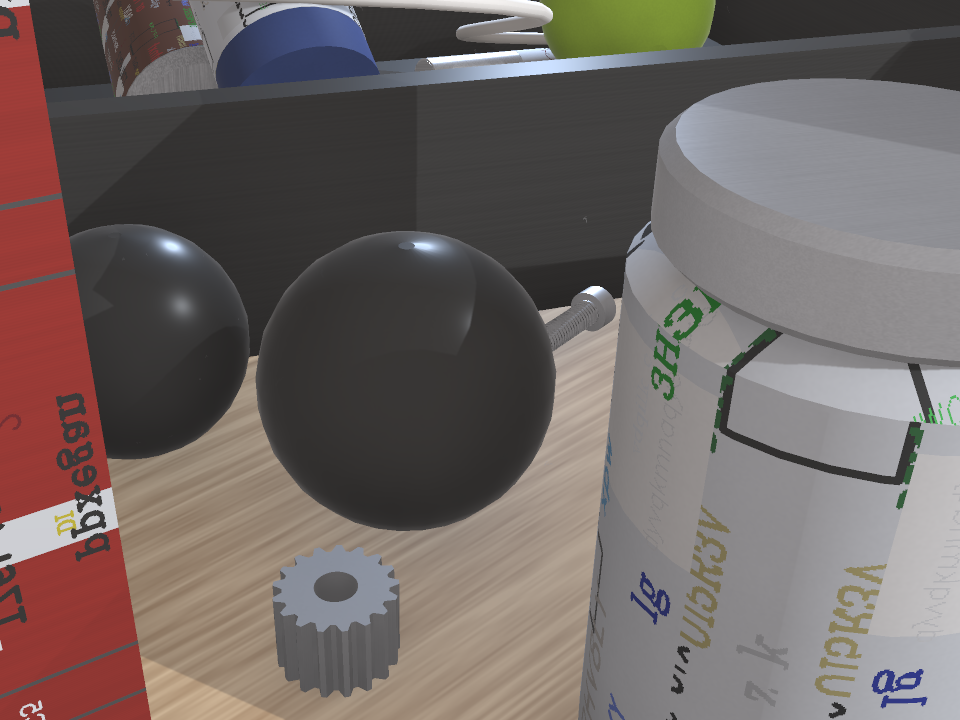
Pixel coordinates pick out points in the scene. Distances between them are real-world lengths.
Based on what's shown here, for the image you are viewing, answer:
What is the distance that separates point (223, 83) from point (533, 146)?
9.2cm

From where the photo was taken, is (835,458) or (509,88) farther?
(509,88)

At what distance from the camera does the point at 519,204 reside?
1.106ft

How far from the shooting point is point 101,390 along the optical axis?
25.4 cm

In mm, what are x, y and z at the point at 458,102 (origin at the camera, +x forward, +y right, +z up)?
(314, -6, 70)

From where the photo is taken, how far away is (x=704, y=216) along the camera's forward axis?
0.14 meters

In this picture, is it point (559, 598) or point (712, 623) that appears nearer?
point (712, 623)

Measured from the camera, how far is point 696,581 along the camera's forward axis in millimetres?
161

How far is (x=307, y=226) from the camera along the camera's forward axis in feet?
1.04

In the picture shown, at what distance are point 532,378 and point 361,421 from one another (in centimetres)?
3.7

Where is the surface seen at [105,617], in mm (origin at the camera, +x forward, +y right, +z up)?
(161, -52, -36)

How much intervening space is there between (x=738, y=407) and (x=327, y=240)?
19.6 cm

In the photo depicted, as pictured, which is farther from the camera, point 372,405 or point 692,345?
point 372,405

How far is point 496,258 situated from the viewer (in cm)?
34.4

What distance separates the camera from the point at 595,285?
362 mm

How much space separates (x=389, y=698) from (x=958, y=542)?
0.12 m

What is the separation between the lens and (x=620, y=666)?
0.18 meters
